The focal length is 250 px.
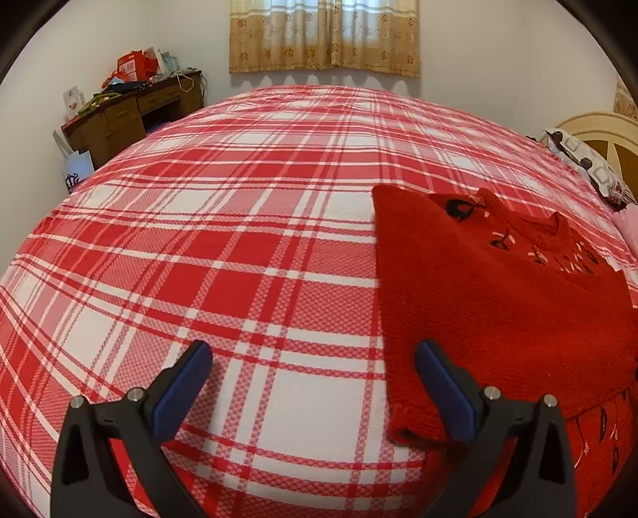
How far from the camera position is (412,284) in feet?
0.427

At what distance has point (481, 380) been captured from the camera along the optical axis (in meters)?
0.094

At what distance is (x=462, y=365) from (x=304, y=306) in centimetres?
9.6

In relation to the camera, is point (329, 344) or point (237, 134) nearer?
point (329, 344)

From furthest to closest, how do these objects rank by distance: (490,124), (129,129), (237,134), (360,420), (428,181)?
(129,129) → (490,124) → (237,134) → (428,181) → (360,420)

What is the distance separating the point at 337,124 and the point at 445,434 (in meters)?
0.455

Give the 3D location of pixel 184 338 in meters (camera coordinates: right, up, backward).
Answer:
(-0.074, -0.038, -0.124)

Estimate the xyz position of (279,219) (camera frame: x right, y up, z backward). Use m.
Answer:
(-0.026, 0.042, -0.194)

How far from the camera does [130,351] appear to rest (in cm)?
11.4

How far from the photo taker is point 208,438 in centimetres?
8.8

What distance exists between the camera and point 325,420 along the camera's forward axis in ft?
0.318

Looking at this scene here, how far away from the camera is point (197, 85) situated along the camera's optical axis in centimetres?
148.4

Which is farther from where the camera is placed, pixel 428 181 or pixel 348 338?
pixel 428 181

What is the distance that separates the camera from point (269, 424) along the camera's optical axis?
3.76 inches

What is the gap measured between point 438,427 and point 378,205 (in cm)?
14.6

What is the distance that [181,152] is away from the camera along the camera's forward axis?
0.308 m

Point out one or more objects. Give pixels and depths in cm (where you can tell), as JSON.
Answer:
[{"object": "paper bag", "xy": [78, 169]}, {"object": "curtain", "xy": [324, 36]}, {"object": "sweater", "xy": [498, 311], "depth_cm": 11.3}, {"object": "headboard", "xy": [598, 132]}, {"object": "cluttered desk", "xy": [132, 111], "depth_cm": 98.9}, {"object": "bed", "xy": [239, 247], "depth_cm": 17.3}]

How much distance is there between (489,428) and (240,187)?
26.1 centimetres
